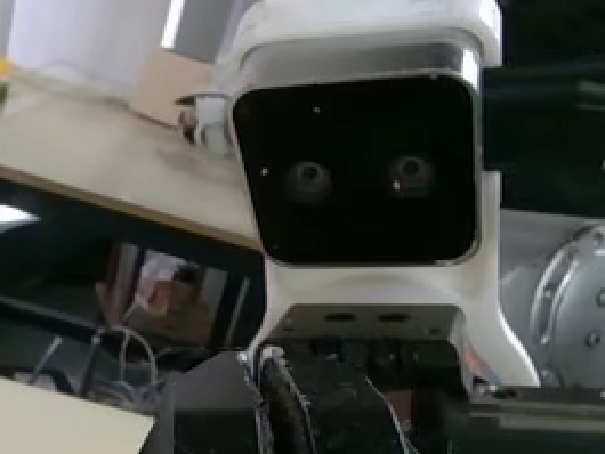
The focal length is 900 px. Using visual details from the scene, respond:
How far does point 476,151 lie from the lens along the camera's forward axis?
0.161 meters

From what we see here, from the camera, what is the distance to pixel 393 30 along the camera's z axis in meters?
0.158

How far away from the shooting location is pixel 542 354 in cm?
26.3

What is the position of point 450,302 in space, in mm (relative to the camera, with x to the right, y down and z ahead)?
(28, 15, 176)

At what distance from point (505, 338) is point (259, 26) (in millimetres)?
78

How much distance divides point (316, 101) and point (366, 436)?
95 mm

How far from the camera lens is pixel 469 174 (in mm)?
163

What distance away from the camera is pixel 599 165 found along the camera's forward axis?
6.43 inches

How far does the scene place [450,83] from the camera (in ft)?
0.503

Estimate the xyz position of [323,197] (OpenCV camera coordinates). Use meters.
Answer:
(0.003, -0.005, 0.169)

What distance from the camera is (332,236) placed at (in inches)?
6.80

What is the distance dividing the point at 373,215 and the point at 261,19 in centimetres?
4.1

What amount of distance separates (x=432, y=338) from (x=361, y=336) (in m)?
0.014

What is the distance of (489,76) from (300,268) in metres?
0.049

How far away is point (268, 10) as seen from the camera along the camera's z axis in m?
0.168

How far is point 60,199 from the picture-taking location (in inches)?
43.80

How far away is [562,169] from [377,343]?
46 millimetres

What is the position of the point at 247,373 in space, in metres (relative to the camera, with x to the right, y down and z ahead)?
(-0.005, 0.014, 0.087)
